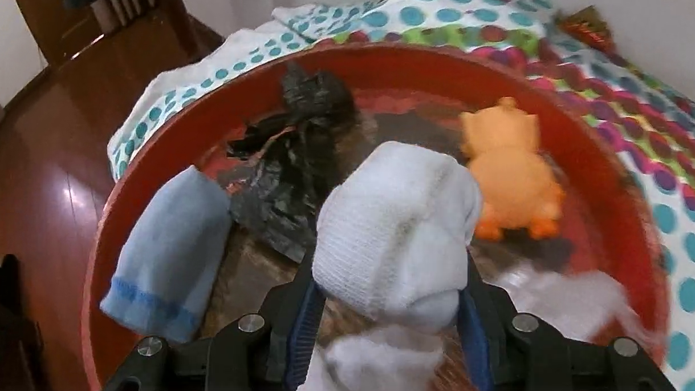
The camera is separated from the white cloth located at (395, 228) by 8.8 cm.
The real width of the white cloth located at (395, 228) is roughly 4.2 cm.
